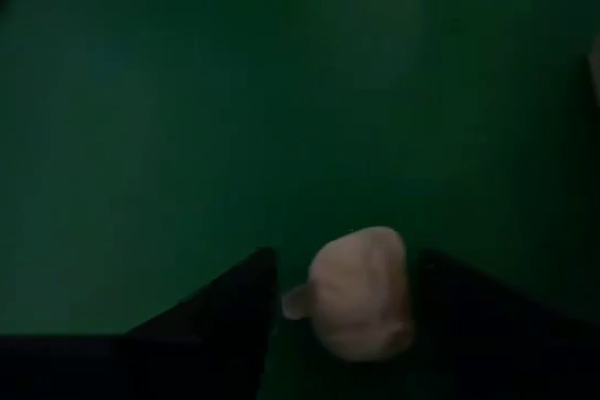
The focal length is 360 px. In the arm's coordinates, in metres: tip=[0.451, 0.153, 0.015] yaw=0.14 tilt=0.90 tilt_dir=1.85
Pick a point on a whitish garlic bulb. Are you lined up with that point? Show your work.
Whitish garlic bulb: at (358, 291)
Spot straight below the gripper: (353, 265)
Offset right in the picture ≈ 0.002 m
Offset up in the picture ≈ -0.012 m
Picture right, in the arm's axes = (cos(yaw), sin(yaw)) = (cos(0.14), sin(0.14)) = (0.990, 0.140)
Picture up, in the arm's axes = (-sin(yaw), cos(yaw)) = (-0.140, 0.990)
Move = offset right × picture right + offset up × picture up = 0.002 × (0.990, 0.140) + (-0.012) × (-0.140, 0.990) = (0.004, -0.012) m
New position = tip + move = (0.451, 0.153) + (0.004, -0.012) = (0.455, 0.141) m
Distance to move = √(0.004² + (-0.012)²) = 0.013 m
Lined up (within 0.02 m)? 0.013 < 0.02, so yes
